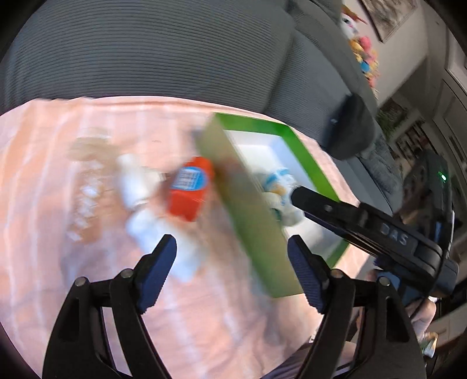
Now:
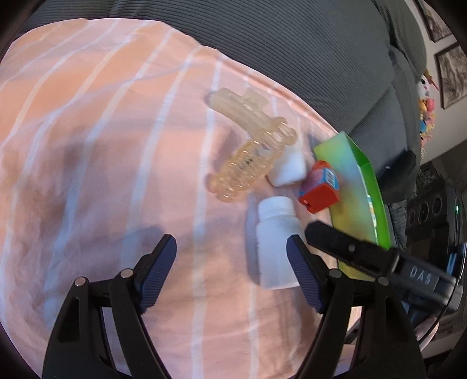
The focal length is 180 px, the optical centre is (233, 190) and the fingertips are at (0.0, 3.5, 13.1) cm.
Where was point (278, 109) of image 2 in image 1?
[145, 123]
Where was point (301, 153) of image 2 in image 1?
[142, 168]
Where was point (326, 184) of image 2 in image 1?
[174, 191]
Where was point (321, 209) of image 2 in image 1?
[194, 216]
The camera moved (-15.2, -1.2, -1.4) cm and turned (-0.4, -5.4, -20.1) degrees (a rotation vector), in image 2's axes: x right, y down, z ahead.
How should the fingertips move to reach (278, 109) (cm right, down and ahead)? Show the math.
In image 1: (145, 123)
Lens distortion: too large to triangulate
Depth by eye ≈ 28.3 cm
Right of the camera ≈ 7.9 cm
Down from the camera ≈ -14.3 cm
Offset = (right, down, depth) - fingertips = (7.9, -14.3, 28.3) - (0.0, 3.5, 13.1) = (7.9, -17.8, 15.2) cm
Would the fingertips close on that exact spot? no
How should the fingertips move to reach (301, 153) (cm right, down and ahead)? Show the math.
In image 1: (142, 168)
Lens distortion: too large to triangulate
Depth by eye ≈ 19.4 cm
Right of the camera ≈ 7.9 cm
Down from the camera ≈ -4.3 cm
Offset = (right, down, depth) - fingertips = (7.9, -4.3, 19.4) - (0.0, 3.5, 13.1) = (7.9, -7.8, 6.3) cm
Would the fingertips close on that exact spot? no
